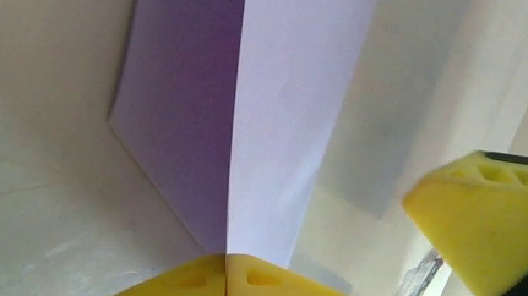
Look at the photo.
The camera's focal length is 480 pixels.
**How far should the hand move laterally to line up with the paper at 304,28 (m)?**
0.021m right to line up with the paper at 304,28.

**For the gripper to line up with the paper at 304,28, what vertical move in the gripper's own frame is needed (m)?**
A correction of 0.034m up.

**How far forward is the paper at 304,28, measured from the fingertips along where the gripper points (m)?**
0.054m ahead.

